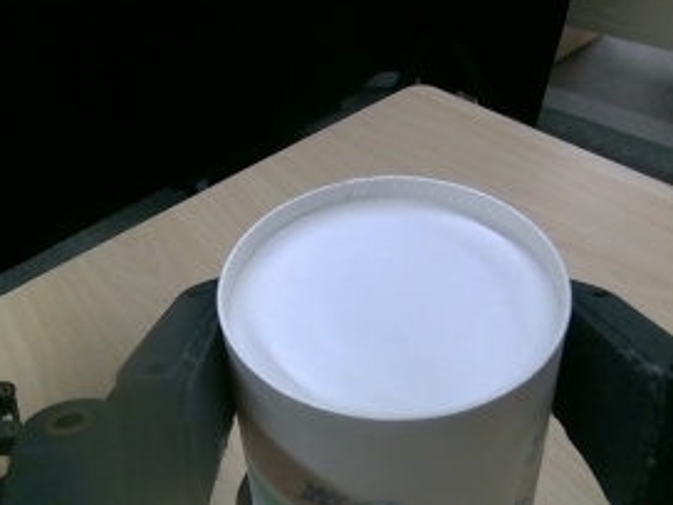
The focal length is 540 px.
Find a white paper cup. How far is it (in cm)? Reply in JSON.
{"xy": [392, 300], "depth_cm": 8.3}
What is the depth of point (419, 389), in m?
0.073
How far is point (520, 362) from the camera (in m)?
0.075
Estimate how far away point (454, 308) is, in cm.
8.2
